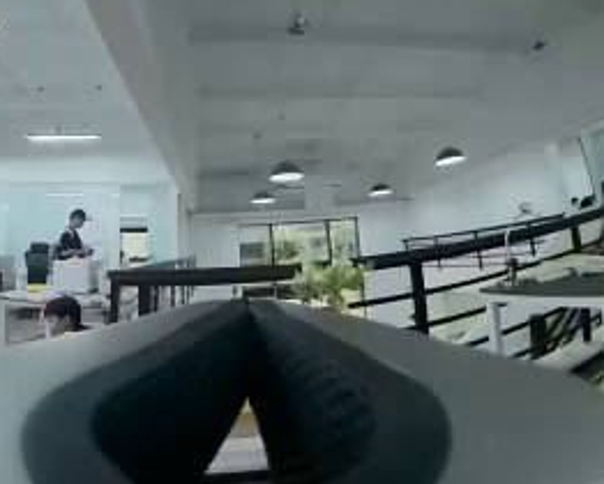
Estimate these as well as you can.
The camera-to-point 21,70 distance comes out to 332 cm.
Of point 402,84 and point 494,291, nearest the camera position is point 494,291.
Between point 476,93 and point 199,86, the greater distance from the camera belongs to point 476,93.
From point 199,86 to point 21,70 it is 255 cm.
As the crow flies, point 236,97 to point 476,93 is 447 cm.
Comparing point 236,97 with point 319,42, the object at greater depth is point 236,97.
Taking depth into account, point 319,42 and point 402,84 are 208 cm apart.
